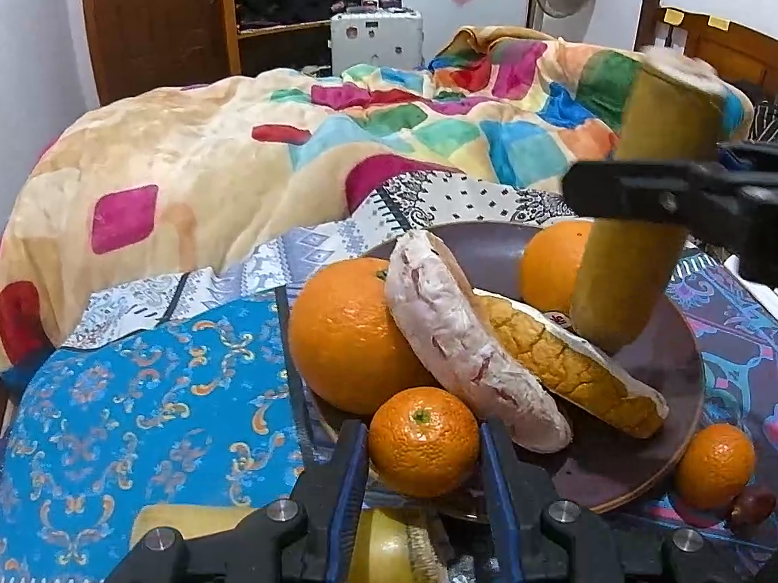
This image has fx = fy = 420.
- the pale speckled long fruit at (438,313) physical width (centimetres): 2.2
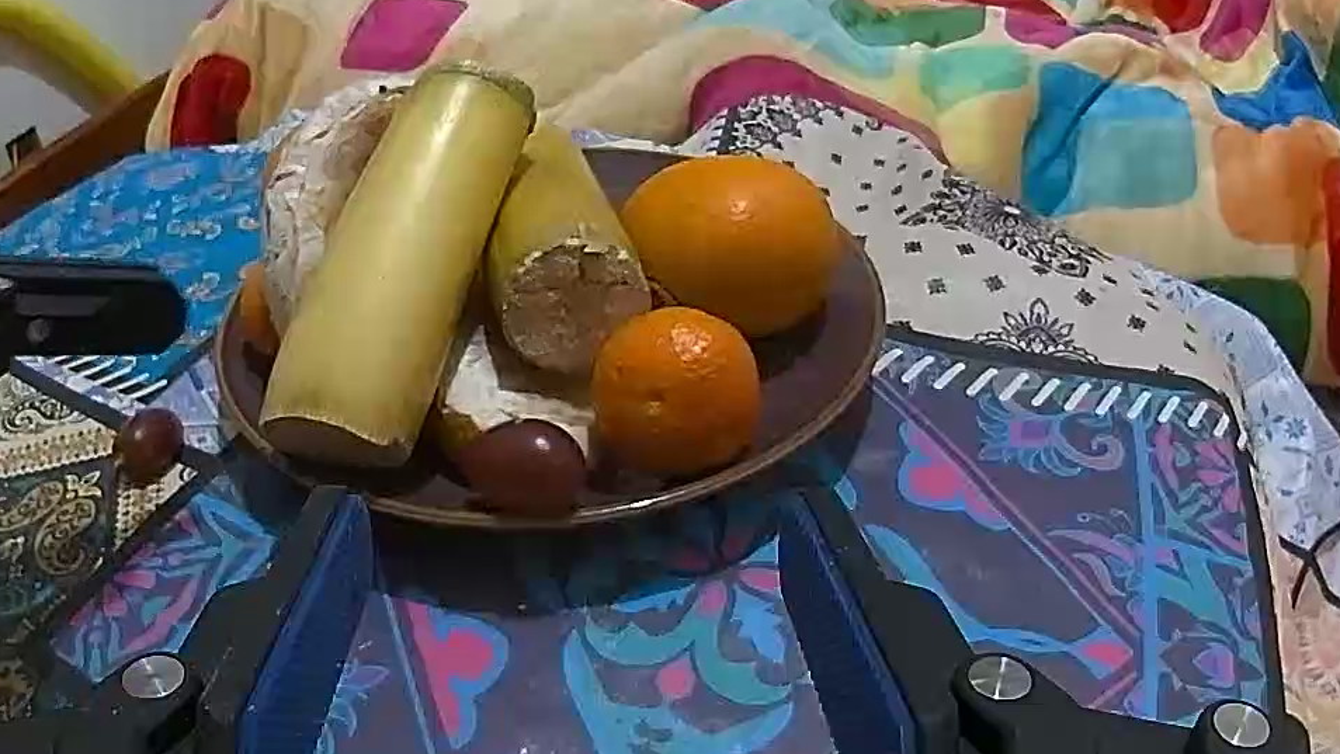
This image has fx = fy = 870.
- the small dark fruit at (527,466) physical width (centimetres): 1.9
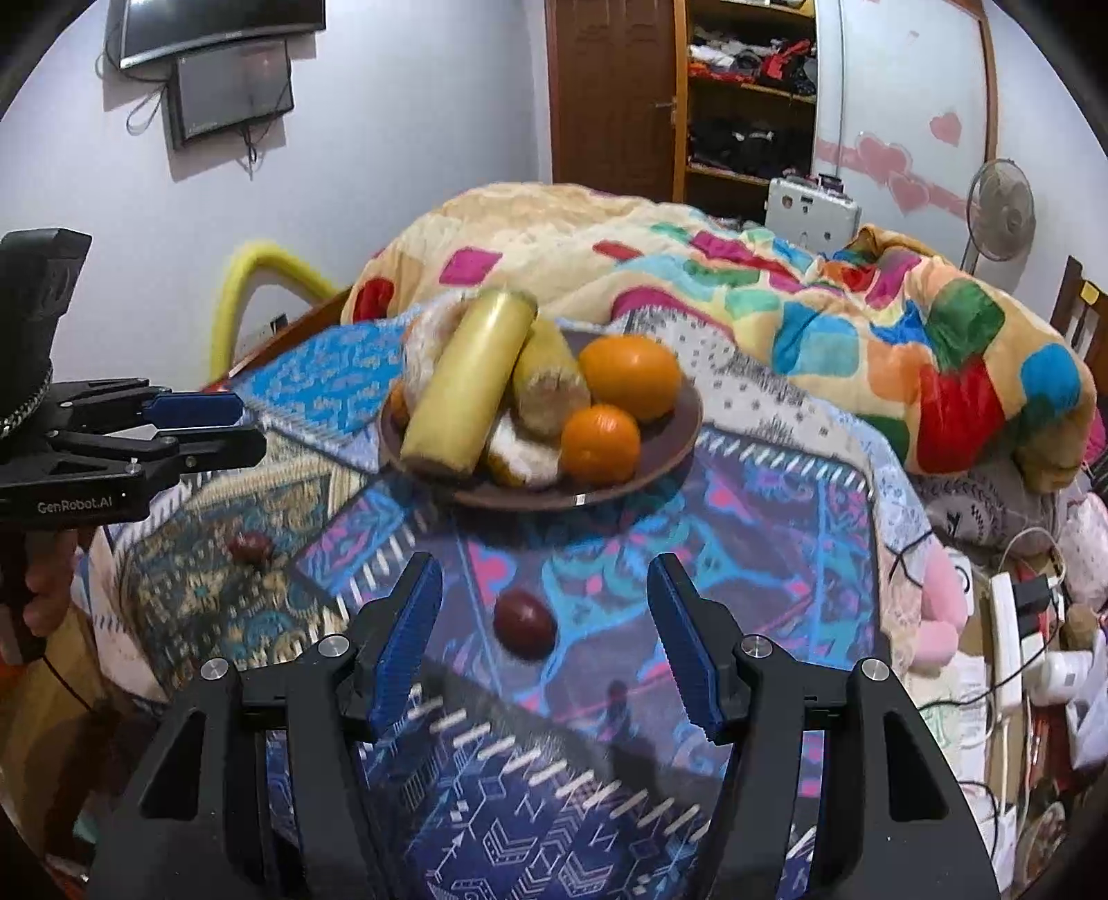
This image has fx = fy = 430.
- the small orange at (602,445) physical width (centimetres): 3.5
